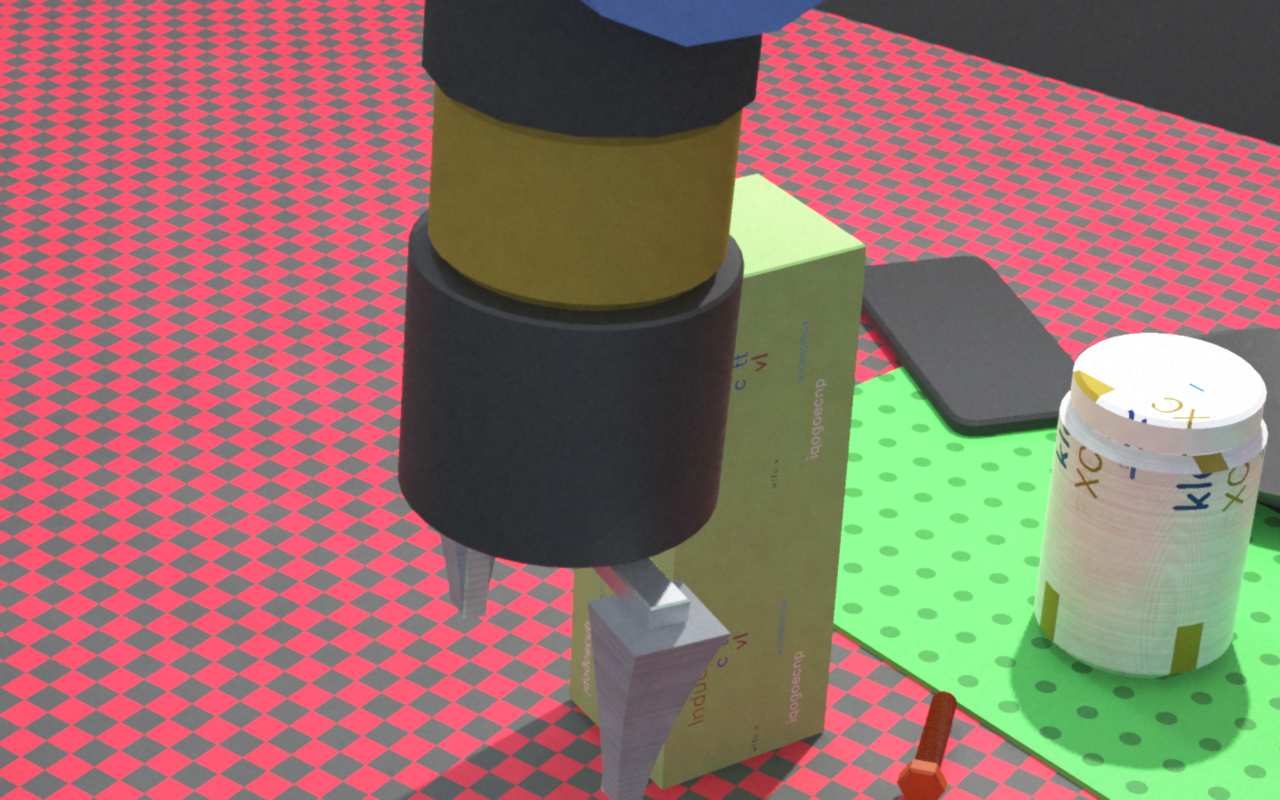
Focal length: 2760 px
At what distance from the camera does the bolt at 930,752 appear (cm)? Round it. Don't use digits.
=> one hundred two centimetres
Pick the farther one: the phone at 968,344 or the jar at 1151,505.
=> the phone
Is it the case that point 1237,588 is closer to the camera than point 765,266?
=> no
